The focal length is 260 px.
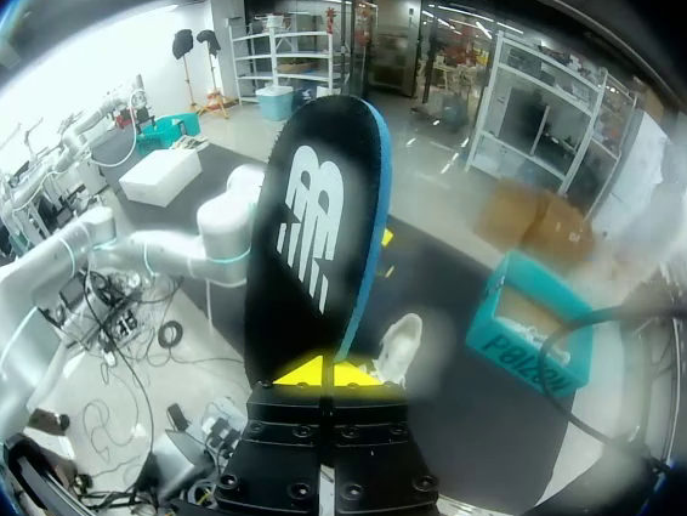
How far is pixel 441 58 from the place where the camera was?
3.429 m

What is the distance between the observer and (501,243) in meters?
1.882

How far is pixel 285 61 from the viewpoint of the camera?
3165 millimetres

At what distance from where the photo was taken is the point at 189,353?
4.191 ft

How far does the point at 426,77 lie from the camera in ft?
9.204

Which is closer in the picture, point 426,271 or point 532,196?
point 426,271

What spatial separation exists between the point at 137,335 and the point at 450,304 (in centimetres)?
187.1

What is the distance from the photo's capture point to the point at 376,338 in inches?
25.56

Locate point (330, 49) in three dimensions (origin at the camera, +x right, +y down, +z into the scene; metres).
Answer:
(-0.126, -2.687, 2.488)

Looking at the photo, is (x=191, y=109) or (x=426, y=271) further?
(x=191, y=109)

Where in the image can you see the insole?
[314, 237]

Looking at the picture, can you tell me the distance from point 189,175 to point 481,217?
6.893ft

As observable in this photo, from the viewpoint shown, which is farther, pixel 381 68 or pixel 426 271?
pixel 381 68

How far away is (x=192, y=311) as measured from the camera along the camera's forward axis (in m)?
1.472

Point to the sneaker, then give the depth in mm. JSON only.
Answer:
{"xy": [398, 341], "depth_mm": 591}

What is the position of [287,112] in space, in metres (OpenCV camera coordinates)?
(-0.850, -2.266, 3.455)

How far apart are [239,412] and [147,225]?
3.288 ft

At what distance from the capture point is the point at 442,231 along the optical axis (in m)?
2.059

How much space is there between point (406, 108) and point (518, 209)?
3.380 metres
